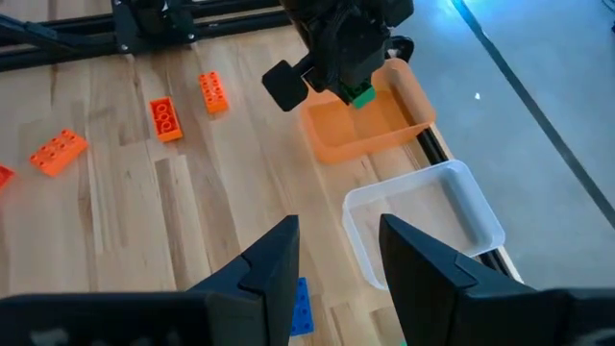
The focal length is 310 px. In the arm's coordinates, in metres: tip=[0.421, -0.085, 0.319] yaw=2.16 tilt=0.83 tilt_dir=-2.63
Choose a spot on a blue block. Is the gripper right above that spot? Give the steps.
Blue block: at (302, 312)
Going straight down, the gripper lands at: (300, 300)
Error right in the image ≈ 0.002 m
Error up in the image ≈ -0.016 m
Image right, in the arm's axes = (cos(yaw), sin(yaw)) = (cos(2.16), sin(2.16)) = (-0.556, 0.831)
Image up, in the arm's axes = (-sin(yaw), cos(yaw)) = (-0.831, -0.556)
Move = error right × image right + error up × image up = 0.002 × (-0.556, 0.831) + (-0.016) × (-0.831, -0.556) = (0.012, 0.011) m
New position = tip + move = (0.421, -0.085) + (0.012, 0.011) = (0.433, -0.074) m
Distance to move = √(0.012² + 0.011²) = 0.016 m
Lined up (within 0.02 m)? 0.016 < 0.02, so yes
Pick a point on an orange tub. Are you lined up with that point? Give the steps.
Orange tub: at (351, 133)
Going straight down, the gripper lands at: (300, 300)
Error right in the image ≈ 0.077 m
Error up in the image ≈ 0.253 m
Image right, in the arm's axes = (cos(yaw), sin(yaw)) = (cos(2.16), sin(2.16)) = (-0.556, 0.831)
Image up, in the arm's axes = (-sin(yaw), cos(yaw)) = (-0.831, -0.556)
Move = error right × image right + error up × image up = 0.077 × (-0.556, 0.831) + 0.253 × (-0.831, -0.556) = (-0.253, -0.077) m
New position = tip + move = (0.421, -0.085) + (-0.253, -0.077) = (0.168, -0.162) m
Distance to move = √((-0.253)² + (-0.077)²) = 0.264 m
Lined up (within 0.02 m)? 0.264 ≥ 0.02, so no
